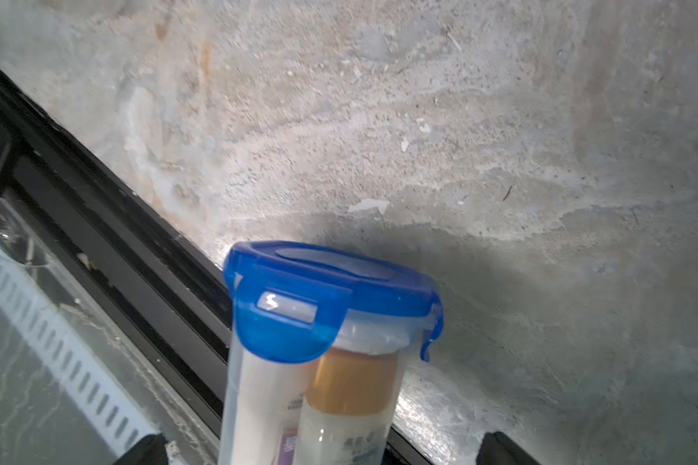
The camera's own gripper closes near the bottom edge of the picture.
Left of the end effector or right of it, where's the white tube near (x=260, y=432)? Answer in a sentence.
With respect to the fingers, the white tube near (x=260, y=432) is located on the left.
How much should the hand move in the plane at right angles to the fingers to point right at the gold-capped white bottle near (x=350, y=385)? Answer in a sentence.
Aligning the claw with the gold-capped white bottle near (x=350, y=385) in the gripper's own frame takes 0.011 m right and 0.005 m up.
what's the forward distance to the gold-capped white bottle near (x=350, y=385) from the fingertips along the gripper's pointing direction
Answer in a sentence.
Measured along the approach axis, the fingertips are short of the gold-capped white bottle near (x=350, y=385) by 0.019 m.
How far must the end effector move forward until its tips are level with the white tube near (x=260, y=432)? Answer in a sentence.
Looking down the gripper's axis, the fingertips are behind the white tube near (x=260, y=432) by 0.015 m.
